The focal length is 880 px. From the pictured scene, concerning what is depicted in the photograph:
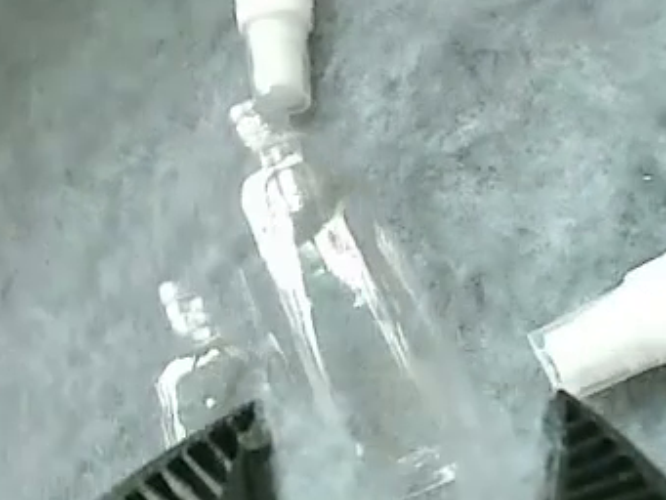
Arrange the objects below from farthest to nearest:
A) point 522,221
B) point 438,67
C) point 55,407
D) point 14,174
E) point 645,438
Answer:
1. point 14,174
2. point 55,407
3. point 438,67
4. point 522,221
5. point 645,438

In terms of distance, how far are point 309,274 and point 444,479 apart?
0.221ft

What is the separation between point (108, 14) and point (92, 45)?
1.2 centimetres

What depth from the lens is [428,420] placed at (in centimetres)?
22.2

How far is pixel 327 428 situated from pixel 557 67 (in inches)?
4.37

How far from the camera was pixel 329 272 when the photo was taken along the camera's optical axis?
0.244 m

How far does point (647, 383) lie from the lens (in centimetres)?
20.3

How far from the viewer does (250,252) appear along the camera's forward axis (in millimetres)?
257

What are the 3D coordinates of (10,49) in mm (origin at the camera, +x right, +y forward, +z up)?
(-119, 324, 74)

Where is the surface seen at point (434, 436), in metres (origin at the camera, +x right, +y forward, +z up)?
(0.025, 0.220, -0.047)

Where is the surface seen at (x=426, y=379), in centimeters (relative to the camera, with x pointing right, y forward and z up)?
(2.4, 22.5, -3.3)

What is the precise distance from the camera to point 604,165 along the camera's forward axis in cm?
21.9

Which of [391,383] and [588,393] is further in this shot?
[391,383]

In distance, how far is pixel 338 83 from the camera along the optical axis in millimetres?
258

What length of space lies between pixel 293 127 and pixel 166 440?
99 mm

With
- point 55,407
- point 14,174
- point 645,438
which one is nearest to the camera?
point 645,438

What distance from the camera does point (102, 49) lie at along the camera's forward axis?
0.996ft

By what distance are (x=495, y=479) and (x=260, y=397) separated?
0.225ft

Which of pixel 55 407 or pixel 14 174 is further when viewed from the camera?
pixel 14 174

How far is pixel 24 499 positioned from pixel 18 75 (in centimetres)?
15.1

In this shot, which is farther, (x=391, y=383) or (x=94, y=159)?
(x=94, y=159)

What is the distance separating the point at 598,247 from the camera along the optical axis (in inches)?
8.47

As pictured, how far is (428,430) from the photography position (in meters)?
0.221
